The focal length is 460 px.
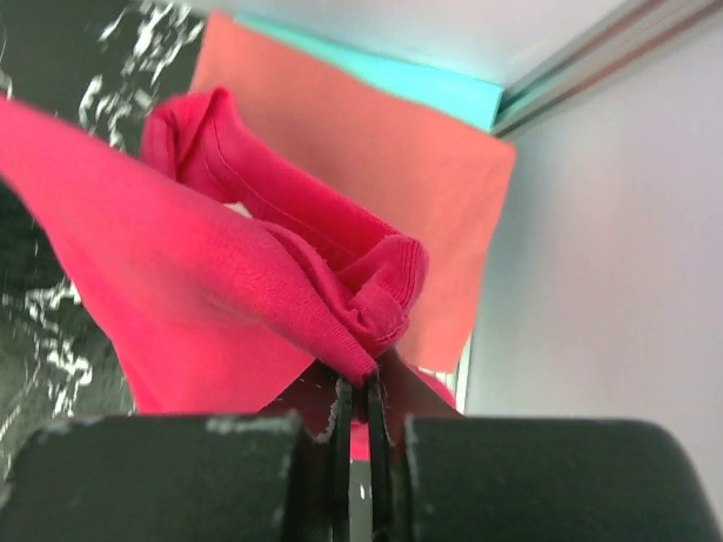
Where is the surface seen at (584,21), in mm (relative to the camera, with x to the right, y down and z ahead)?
(152, -170, 310)

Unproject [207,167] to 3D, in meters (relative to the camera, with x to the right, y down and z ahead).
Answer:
(-0.062, -0.042, 0.185)

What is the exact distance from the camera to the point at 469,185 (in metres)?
0.363

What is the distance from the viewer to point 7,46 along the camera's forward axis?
317 mm

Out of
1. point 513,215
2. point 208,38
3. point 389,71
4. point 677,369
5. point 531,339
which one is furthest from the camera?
point 513,215

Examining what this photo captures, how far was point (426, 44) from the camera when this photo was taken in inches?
14.01

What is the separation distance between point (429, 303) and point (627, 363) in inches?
5.44

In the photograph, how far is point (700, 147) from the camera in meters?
0.244

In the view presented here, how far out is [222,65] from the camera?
310 mm

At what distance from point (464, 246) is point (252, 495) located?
1.129ft

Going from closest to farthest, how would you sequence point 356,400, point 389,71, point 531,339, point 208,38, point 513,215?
point 356,400
point 208,38
point 531,339
point 389,71
point 513,215

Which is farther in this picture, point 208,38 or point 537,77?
point 537,77

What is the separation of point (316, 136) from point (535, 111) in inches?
7.36

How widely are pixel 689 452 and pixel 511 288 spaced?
180mm

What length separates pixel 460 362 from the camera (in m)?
0.402

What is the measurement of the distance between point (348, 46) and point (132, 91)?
16.8 centimetres

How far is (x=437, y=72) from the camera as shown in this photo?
386mm

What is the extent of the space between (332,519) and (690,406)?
24.1 cm

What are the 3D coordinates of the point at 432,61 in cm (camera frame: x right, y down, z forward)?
(5.8, -17.2, 37.7)

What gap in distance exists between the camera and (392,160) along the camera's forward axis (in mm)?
344

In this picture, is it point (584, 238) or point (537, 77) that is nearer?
point (584, 238)

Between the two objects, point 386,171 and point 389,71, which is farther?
point 389,71

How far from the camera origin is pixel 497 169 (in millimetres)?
371
